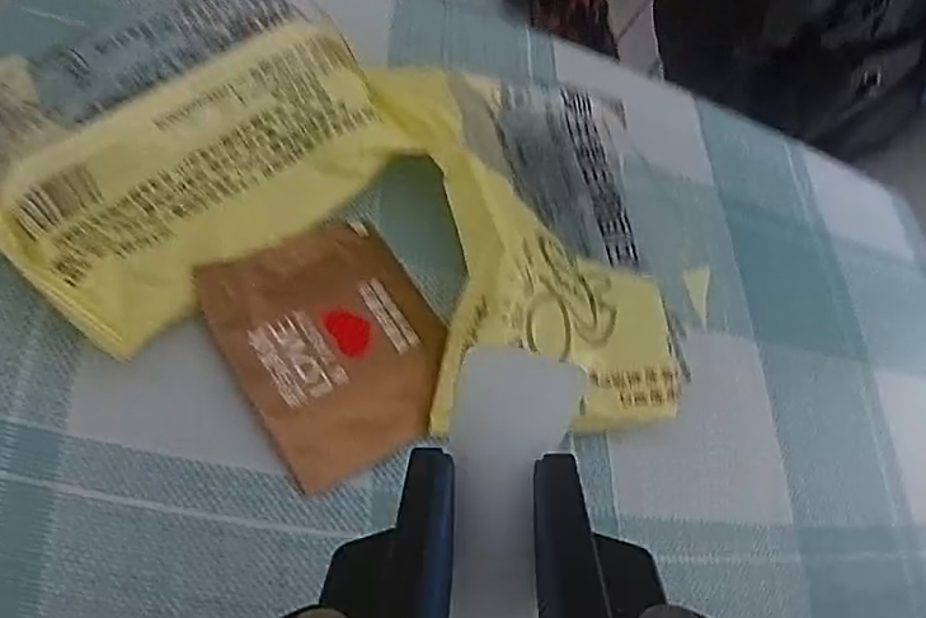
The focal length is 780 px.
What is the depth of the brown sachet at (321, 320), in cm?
20.3
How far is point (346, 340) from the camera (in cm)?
19.7
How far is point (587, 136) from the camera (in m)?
0.269
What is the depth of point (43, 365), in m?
0.160
